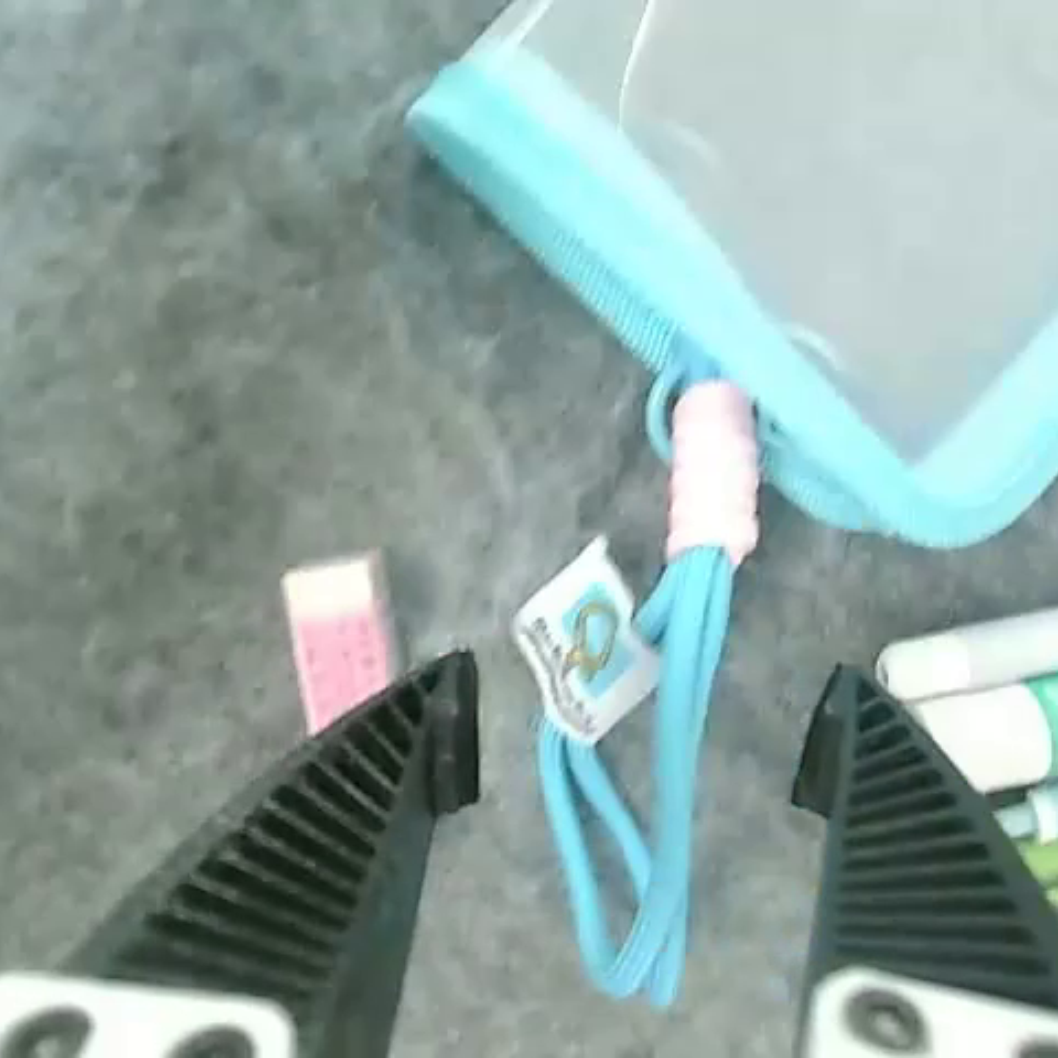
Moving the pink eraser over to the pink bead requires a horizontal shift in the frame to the right.
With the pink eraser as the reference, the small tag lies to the right in the picture.
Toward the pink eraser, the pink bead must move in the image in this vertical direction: down.
